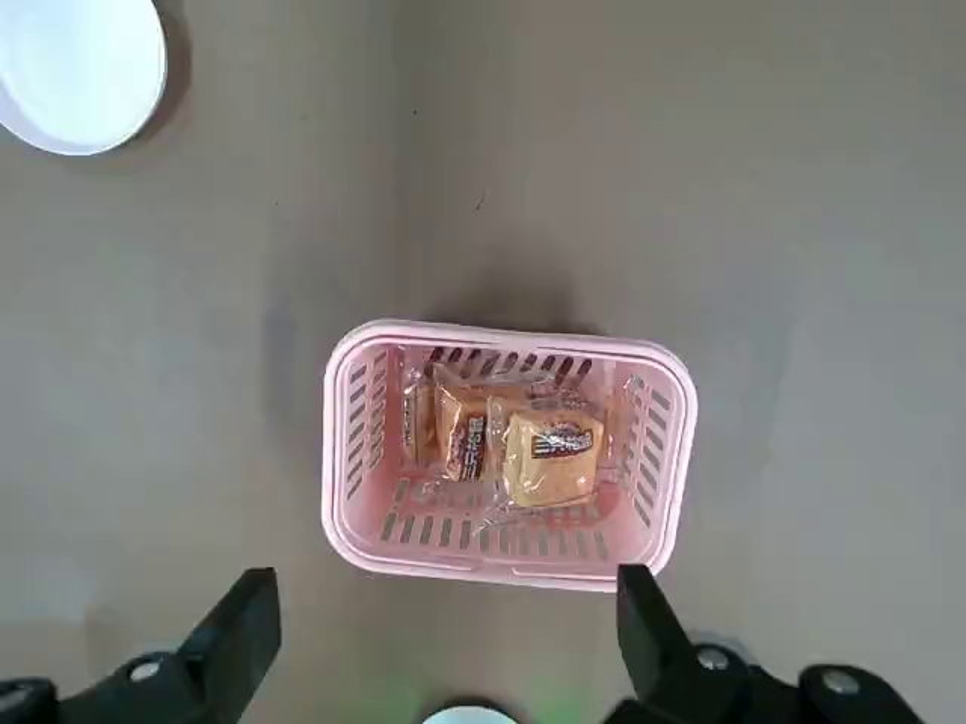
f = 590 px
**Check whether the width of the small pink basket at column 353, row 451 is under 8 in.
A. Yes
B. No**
B

